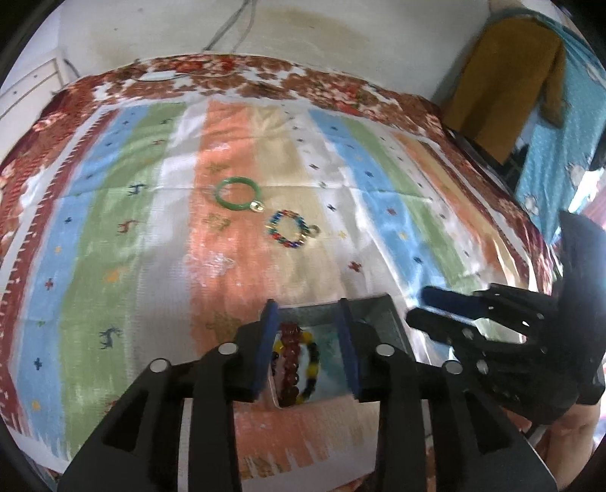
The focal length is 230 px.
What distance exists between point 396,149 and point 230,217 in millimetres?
618

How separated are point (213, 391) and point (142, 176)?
410 mm

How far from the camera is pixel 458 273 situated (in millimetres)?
412

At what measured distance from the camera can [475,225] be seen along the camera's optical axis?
0.567 metres

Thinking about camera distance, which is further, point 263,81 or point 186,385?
point 263,81

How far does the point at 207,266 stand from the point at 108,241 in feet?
0.532

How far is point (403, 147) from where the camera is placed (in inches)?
28.86

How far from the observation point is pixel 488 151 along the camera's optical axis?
2.629ft

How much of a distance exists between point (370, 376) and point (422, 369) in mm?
20

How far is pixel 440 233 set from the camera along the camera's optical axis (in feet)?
1.567

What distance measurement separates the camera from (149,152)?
1.179 feet

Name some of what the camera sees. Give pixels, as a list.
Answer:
- red bead bracelet (290,363)

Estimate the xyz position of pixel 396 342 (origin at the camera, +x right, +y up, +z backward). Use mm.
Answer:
(93, -97, -217)

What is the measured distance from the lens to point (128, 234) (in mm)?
256

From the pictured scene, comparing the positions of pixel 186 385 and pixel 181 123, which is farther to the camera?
pixel 181 123

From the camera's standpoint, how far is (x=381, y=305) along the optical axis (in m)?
0.244

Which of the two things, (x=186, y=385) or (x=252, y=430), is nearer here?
(x=186, y=385)

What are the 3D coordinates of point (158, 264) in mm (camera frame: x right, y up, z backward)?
(-187, -18, -249)
